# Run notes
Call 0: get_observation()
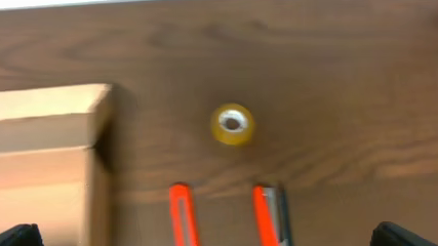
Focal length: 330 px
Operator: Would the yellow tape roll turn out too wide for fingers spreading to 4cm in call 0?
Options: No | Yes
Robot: Yes
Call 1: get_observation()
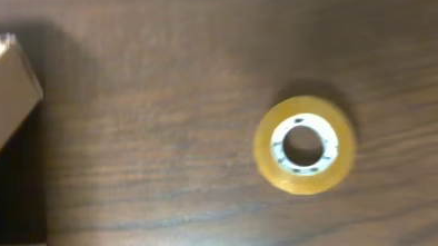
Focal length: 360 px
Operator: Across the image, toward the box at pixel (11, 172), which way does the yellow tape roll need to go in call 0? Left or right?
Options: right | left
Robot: left
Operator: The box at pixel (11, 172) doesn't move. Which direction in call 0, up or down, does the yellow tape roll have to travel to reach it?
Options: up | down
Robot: down
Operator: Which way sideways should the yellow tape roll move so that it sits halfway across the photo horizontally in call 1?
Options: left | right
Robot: left
